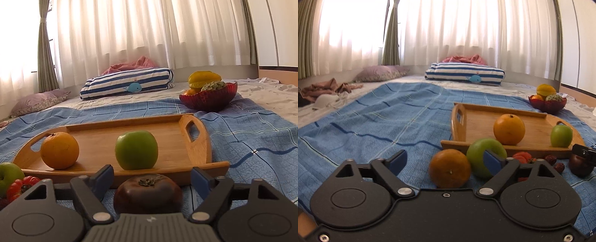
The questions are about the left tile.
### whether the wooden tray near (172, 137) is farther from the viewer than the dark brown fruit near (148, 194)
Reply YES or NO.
YES.

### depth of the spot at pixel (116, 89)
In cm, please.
~119.0 centimetres.

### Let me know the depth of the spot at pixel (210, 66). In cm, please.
~158.0 centimetres.

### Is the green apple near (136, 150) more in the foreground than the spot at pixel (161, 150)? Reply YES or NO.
YES.

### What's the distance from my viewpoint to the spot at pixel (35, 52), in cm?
~148.2 centimetres.

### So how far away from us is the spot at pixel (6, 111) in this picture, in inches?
~45.9 inches.

